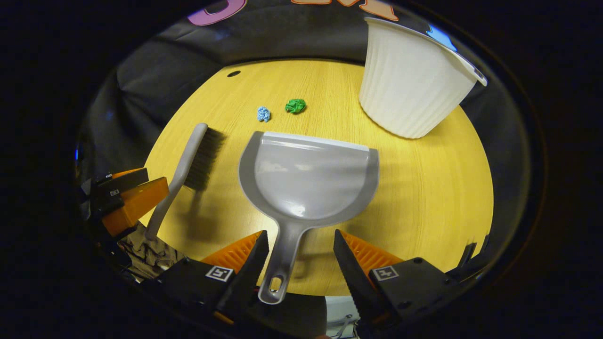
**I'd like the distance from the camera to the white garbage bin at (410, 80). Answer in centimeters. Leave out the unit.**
12.4

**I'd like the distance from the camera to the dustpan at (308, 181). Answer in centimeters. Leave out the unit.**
21.6

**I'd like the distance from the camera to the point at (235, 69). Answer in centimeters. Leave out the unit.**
41.1

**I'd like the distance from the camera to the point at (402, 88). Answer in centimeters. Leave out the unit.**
14.6

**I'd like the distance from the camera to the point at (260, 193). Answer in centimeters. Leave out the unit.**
20.9

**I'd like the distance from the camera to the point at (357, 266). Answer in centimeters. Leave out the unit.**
7.8

